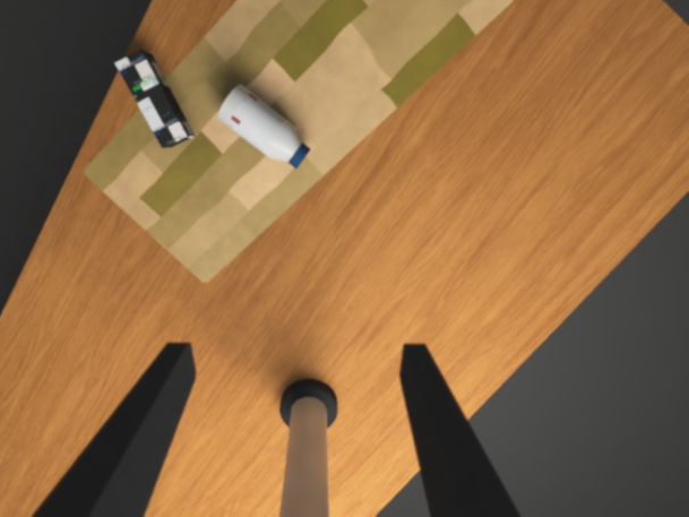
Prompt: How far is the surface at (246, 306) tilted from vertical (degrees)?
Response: 90

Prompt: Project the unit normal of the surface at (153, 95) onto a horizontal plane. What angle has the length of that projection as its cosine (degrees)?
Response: 90

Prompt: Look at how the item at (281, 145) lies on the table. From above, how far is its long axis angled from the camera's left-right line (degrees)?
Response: 38

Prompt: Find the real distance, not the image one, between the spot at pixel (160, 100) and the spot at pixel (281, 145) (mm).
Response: 148

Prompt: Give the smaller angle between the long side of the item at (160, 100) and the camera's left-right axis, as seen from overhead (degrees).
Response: 67

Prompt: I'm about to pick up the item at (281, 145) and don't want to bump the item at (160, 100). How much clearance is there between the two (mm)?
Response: 42

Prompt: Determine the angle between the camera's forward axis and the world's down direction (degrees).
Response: 19

